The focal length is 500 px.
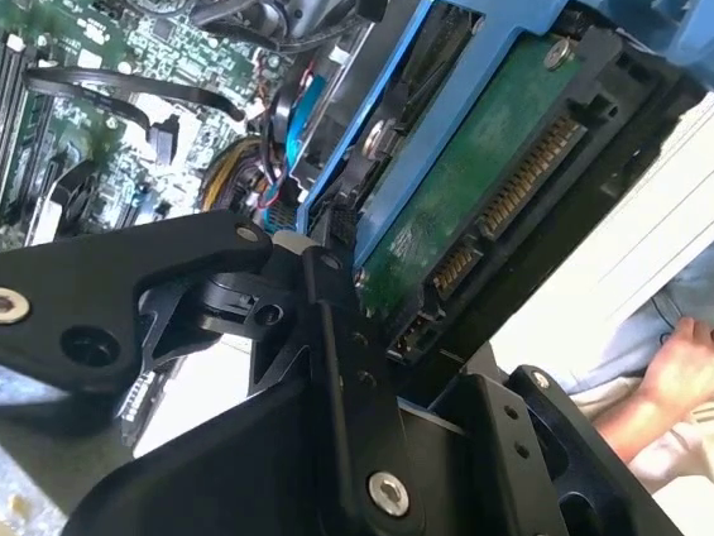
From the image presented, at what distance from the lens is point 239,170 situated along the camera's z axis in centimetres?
31.7

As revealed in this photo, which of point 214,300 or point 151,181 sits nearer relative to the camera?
point 214,300

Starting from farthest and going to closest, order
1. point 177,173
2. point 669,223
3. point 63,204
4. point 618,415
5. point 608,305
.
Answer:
point 618,415 > point 608,305 > point 669,223 > point 177,173 > point 63,204

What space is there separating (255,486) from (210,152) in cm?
34.2

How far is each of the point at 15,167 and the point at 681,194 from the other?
51.9 cm

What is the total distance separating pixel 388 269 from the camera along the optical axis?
0.407ft

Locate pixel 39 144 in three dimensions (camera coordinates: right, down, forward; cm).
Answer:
(-23.1, -9.0, 36.0)

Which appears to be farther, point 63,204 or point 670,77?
point 63,204

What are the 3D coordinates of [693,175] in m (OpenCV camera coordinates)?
(0.275, -0.076, 0.408)

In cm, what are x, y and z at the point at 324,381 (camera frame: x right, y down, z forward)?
(-0.5, 1.8, 7.9)

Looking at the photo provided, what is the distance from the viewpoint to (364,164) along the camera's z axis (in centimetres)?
16.7

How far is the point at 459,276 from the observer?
0.335 ft

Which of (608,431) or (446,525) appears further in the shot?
(608,431)

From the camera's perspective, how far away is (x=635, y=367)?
700mm

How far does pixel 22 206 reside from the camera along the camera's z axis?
0.374 m

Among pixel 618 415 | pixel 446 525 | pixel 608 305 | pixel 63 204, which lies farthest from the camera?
pixel 618 415

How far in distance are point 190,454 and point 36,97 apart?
36.1 cm

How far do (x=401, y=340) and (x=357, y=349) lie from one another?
0.025m

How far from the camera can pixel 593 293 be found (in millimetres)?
471

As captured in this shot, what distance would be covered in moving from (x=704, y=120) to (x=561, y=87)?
1.259ft

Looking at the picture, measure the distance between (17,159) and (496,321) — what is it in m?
0.373

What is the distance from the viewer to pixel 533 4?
10.3 cm

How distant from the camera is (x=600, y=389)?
2.302 feet
